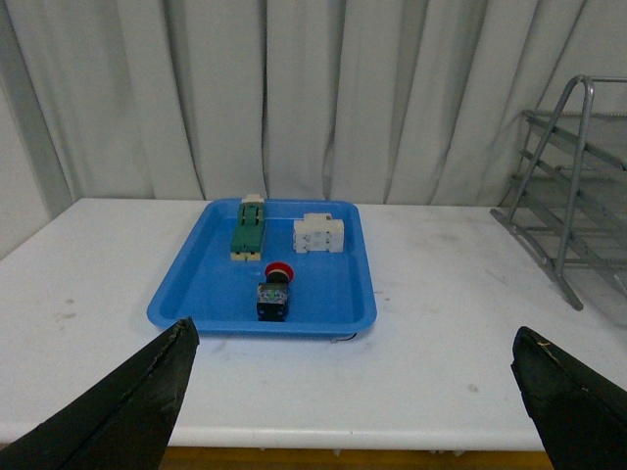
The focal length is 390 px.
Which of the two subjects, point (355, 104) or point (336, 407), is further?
point (355, 104)

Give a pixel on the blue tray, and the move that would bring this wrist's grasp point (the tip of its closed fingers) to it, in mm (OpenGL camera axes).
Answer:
[205,294], offset (-154, -51, -423)

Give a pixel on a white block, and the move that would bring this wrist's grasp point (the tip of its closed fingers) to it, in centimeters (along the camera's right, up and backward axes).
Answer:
[319,235], offset (0.1, 2.9, -50.3)

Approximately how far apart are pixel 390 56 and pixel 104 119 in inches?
19.35

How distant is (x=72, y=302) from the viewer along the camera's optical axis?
0.506 m

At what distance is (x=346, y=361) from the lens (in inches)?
16.96

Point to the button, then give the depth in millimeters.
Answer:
(276, 290), 484 millimeters

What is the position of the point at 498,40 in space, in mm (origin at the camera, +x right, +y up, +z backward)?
(277, 299, -580)

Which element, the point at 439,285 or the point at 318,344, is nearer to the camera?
the point at 318,344

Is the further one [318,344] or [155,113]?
[155,113]

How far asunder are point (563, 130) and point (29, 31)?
803 mm

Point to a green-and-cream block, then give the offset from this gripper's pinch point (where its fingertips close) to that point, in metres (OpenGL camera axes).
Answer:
(249, 229), offset (-0.110, 0.039, -0.522)

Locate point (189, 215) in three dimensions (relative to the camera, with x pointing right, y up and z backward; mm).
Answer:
(-227, 45, -717)

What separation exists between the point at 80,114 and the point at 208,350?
0.495 metres

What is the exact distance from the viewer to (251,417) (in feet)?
1.215

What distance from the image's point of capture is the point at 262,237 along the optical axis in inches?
23.92

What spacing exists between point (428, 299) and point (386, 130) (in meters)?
0.302

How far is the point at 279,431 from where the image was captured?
0.360 meters

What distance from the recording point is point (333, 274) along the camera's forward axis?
1.865 ft

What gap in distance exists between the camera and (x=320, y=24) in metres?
0.576

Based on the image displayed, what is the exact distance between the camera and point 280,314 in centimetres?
47.1
